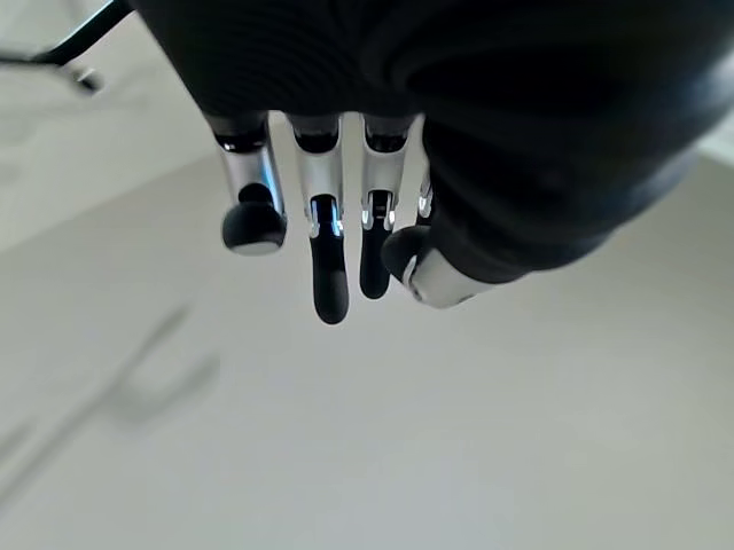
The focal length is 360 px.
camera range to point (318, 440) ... 51 cm
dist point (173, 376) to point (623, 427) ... 69 cm
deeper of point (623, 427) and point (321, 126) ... Point (623, 427)
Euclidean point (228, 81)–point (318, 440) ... 50 cm
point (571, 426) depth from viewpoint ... 52 cm
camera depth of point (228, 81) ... 8 cm
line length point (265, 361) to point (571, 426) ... 47 cm
